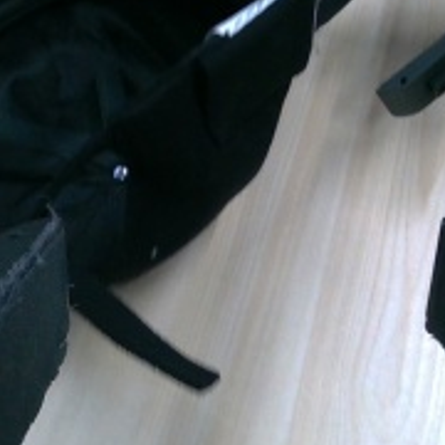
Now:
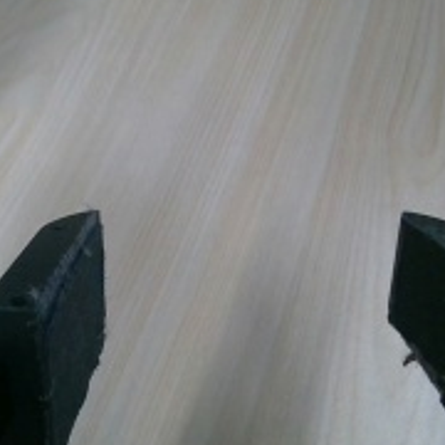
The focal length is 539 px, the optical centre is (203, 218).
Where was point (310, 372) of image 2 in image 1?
out of view
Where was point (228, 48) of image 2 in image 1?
[197, 274]
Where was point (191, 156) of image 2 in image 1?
[160, 413]
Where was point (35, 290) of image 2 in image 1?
on the gripper
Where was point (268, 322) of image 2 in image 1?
out of view
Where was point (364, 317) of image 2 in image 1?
out of view
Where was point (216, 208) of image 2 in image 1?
out of view
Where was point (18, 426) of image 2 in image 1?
on the gripper
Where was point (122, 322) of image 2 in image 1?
out of view
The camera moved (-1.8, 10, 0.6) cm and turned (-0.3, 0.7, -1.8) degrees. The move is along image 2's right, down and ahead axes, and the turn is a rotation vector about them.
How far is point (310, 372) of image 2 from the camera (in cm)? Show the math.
Match in image 1: out of view, so can't triangulate
Depth: about 16.8 cm
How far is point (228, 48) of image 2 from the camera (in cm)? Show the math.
Match in image 1: (197, 274)
Lens distortion: small
Corrected for the turn = (197, 274) rotated by (0.3, -0.7, 1.8) degrees = (189, 271)
Parallax in y = 271 - 48 = 223 px
Pixels from centre = 271 - 218 = 53 px
Depth = (focal length * move down - pixels from centre * move ahead) / parallax = (539 * 10 - 53 * 0.6) / 223 = (5390 - 31.8) / 223 = 5358.2 / 223 = 24.0 cm
